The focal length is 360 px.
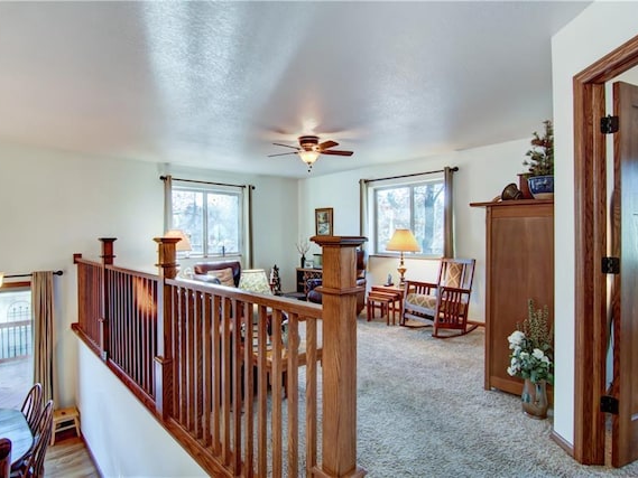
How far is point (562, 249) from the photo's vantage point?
198 centimetres

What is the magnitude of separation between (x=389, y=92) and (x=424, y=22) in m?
0.91

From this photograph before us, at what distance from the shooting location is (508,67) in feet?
8.01

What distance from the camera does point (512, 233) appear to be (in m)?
2.65

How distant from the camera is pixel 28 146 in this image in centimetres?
421

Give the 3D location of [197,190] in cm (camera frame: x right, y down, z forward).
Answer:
(-203, -81, 589)

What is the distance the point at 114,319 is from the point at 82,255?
1.87m

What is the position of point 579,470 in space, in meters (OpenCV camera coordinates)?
(1.29, 1.15, 1.82)

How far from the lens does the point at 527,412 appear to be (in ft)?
7.86

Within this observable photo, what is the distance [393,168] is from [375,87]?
123 inches

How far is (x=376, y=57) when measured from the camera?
2237 millimetres

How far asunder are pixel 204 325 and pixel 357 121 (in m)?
2.47

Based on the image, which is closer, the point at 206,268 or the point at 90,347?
the point at 90,347

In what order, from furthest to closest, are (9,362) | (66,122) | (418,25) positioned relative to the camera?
(9,362) → (66,122) → (418,25)

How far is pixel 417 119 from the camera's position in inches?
137

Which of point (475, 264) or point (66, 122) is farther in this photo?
point (475, 264)

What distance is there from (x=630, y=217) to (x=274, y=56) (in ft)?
6.94

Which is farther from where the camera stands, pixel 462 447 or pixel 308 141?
pixel 308 141

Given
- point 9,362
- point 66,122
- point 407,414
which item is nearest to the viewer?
point 407,414

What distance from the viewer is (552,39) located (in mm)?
2066

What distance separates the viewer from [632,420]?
6.12 ft

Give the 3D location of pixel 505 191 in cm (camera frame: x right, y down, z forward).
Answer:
(139, -35, 273)

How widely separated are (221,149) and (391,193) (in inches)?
112
